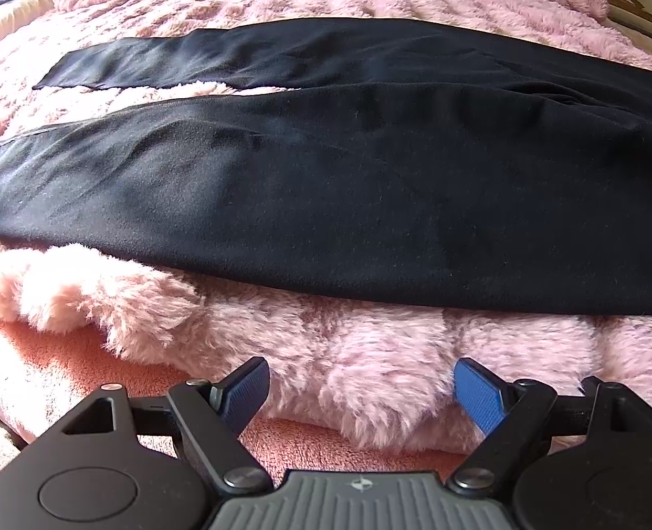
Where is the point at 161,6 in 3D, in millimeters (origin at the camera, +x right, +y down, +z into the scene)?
(-352, -528, 629)

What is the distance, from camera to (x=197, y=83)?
0.329 meters

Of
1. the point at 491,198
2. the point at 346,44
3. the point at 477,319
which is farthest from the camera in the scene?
the point at 346,44

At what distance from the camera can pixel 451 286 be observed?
17.6 cm

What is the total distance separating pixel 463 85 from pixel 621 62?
0.347 metres

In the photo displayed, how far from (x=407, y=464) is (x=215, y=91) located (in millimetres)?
323

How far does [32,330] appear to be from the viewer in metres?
0.197

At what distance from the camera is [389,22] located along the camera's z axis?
0.406m

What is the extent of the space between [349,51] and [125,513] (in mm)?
404

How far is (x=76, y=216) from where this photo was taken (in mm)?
228

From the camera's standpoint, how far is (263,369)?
0.134 meters

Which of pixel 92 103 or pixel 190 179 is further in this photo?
pixel 92 103

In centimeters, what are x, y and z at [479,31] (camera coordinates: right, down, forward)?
(18.1, -28.8, 39.3)

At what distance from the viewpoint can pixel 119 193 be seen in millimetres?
242

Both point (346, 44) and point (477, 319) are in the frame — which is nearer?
point (477, 319)

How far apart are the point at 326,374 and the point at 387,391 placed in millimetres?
28

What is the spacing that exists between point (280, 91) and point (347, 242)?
0.164 m

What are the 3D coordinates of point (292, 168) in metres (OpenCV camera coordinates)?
(-0.022, -0.060, 0.240)

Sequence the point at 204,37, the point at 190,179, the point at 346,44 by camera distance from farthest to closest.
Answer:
the point at 204,37 → the point at 346,44 → the point at 190,179

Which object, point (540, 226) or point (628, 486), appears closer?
point (628, 486)

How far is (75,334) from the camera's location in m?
0.195

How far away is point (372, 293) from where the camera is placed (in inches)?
7.19

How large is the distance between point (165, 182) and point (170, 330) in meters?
0.117
